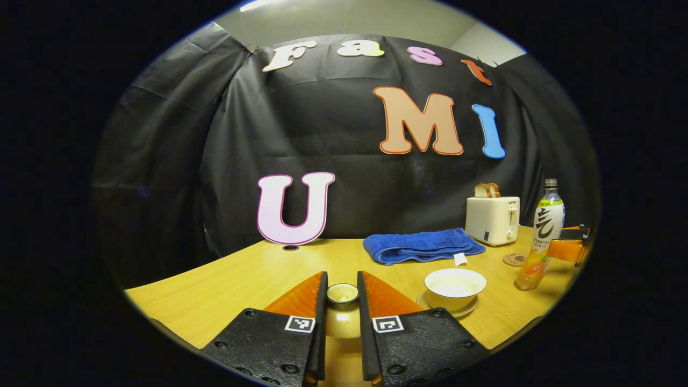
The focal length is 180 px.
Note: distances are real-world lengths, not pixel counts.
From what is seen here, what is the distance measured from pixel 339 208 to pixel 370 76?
64.9 centimetres

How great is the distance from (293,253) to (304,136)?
47.2 centimetres

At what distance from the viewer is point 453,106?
528 mm

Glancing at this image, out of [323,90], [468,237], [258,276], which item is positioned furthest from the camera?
[323,90]

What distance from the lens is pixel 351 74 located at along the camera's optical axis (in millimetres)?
564

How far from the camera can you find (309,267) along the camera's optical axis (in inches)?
14.31

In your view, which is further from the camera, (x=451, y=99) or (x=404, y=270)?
(x=451, y=99)

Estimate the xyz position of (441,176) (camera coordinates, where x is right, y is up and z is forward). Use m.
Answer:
(0.357, 0.082, 0.567)

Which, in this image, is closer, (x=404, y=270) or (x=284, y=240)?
(x=404, y=270)

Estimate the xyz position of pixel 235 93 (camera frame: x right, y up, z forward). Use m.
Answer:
(-0.549, 0.576, 0.581)

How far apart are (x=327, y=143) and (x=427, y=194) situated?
430mm

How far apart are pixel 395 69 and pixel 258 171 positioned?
0.794m

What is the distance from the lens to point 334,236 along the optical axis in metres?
0.629

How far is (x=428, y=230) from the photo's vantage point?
590 mm

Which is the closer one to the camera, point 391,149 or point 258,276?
point 258,276

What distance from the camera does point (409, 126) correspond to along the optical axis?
0.557 m

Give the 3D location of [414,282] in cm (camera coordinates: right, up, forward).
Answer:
(13.1, -18.9, 27.0)

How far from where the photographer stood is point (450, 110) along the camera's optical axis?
52.7 centimetres

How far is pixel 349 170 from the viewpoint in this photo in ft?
1.990

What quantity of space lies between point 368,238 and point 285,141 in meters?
0.512

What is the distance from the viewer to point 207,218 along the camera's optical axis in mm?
593

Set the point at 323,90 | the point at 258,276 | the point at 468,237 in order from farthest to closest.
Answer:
1. the point at 323,90
2. the point at 468,237
3. the point at 258,276

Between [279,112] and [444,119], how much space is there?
671mm
